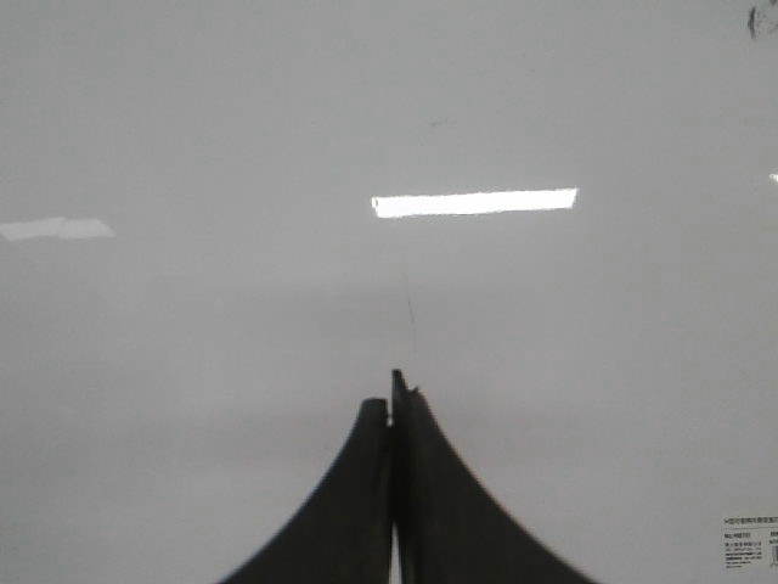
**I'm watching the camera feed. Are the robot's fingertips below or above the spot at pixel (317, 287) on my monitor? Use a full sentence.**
In the picture, the robot's fingertips are below the spot at pixel (317, 287).

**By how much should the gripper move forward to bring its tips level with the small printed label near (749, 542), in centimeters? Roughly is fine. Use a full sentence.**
To be level with the small printed label near (749, 542), the gripper must still advance 13 cm.

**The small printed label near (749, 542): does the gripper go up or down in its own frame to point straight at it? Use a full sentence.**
For pointing at the small printed label near (749, 542), the required vertical shift in the tool frame is down.

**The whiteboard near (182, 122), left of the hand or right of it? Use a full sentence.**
To reach the whiteboard near (182, 122), the hand has to go left.

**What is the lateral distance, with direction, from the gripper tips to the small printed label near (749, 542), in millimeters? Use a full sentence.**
Seen from the wrist camera, the small printed label near (749, 542) is offset from the fingertips by 168 mm right.

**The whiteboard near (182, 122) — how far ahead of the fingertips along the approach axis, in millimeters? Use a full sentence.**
Depth-wise, along the approach, the whiteboard near (182, 122) lies in front of the fingers by 233 mm.

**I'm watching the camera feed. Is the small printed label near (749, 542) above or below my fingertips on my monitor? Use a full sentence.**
In the image, the small printed label near (749, 542) is below the fingertips.

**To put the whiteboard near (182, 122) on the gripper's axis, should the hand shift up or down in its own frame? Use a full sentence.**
For pointing at the whiteboard near (182, 122), the required vertical shift in the end effector's frame is up.

